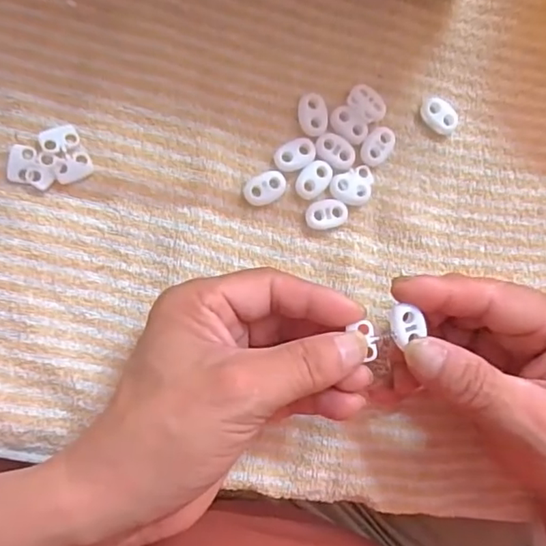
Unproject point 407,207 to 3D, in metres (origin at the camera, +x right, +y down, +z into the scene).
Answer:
(0.073, -0.036, 0.299)

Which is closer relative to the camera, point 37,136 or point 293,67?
point 37,136

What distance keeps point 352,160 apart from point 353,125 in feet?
0.060

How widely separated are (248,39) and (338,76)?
52mm

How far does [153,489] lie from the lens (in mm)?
194

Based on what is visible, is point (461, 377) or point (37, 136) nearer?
point (461, 377)

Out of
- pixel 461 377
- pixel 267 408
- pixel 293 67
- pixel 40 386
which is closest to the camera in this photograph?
pixel 267 408

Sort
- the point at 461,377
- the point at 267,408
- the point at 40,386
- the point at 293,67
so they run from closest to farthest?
the point at 267,408 → the point at 461,377 → the point at 40,386 → the point at 293,67

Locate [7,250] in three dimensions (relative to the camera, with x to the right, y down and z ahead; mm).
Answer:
(-128, -11, 265)

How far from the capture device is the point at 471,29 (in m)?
0.311

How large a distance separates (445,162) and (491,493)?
18.3cm

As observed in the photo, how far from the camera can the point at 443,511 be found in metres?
0.296

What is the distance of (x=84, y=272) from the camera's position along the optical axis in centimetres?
27.0

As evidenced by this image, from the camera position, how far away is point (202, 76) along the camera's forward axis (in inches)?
11.15

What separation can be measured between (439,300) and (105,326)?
159mm

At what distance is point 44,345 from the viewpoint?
0.861ft

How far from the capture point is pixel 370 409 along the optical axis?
0.291 m

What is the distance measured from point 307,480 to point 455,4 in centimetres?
27.4

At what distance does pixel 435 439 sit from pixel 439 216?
0.122 m

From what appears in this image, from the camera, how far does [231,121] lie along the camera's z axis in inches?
11.21

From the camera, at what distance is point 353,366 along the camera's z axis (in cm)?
23.0

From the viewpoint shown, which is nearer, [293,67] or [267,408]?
[267,408]

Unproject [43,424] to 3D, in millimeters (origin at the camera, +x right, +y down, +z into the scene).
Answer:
(-110, 73, 263)
